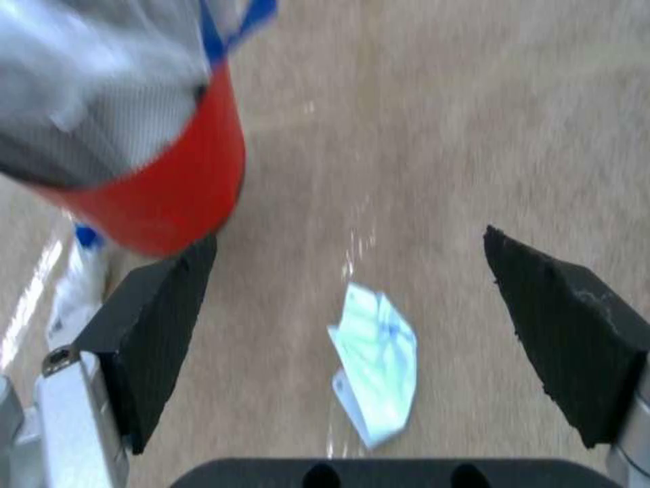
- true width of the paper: 75 mm
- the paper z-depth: 325 mm
